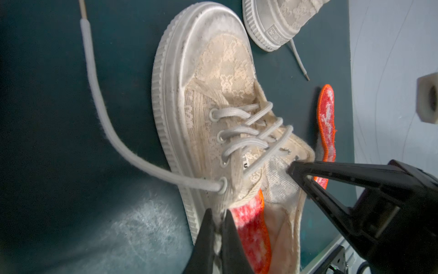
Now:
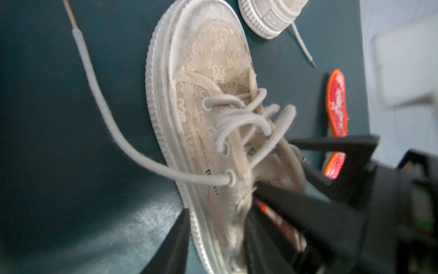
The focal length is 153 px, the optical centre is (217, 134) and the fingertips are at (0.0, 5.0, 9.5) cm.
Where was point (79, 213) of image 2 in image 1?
[82, 214]
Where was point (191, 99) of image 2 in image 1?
[198, 108]
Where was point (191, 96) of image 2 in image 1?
[199, 105]
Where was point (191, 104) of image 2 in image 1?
[198, 112]
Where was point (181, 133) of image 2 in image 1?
[187, 138]
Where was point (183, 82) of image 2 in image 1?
[192, 90]
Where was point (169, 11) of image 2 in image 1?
[181, 17]
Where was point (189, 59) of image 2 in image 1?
[199, 68]
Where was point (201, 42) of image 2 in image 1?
[211, 52]
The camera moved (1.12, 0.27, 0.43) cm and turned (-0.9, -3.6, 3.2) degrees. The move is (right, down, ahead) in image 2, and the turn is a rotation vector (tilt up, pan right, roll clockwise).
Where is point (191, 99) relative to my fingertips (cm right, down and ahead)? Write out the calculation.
Same point in image 1: (198, 108)
Lens distortion: small
Corrected for the turn = (198, 108) rotated by (0.9, 3.6, -3.2) degrees = (206, 107)
Shift in x = 206 - 191 = 15 px
Pixels from centre = 206 - 217 = -11 px
Depth = (focal length · move right - pixels from centre · move ahead) / shift = (153 · 1.12 - (-11) · 0.43) / 15 = (171.36 - (-4.73)) / 15 = 176.09 / 15 = 11.7 cm
Right of the camera ≈ -2.0 cm
Down from the camera ≈ -2.4 cm
Offset = (right, down, depth) - fingertips = (-2.0, -2.4, 11.7) - (0.0, 5.0, 9.5) = (-2.0, -7.4, 2.2) cm
Would closing now pinch that exact spot? no
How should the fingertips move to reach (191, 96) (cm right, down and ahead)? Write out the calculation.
Same point in image 1: (199, 105)
Lens distortion: small
Corrected for the turn = (199, 105) rotated by (0.9, 3.6, -3.2) degrees = (207, 103)
Shift in x = 207 - 191 = 16 px
Pixels from centre = 207 - 217 = -10 px
Depth = (focal length · move right - pixels from centre · move ahead) / shift = (153 · 1.12 - (-10) · 0.43) / 16 = (171.36 - (-4.3)) / 16 = 175.66 / 16 = 11.0 cm
Right of the camera ≈ -1.9 cm
Down from the camera ≈ -2.5 cm
Offset = (right, down, depth) - fingertips = (-1.9, -2.5, 11.0) - (0.0, 5.0, 9.5) = (-1.9, -7.5, 1.5) cm
Would closing now pinch that exact spot? no
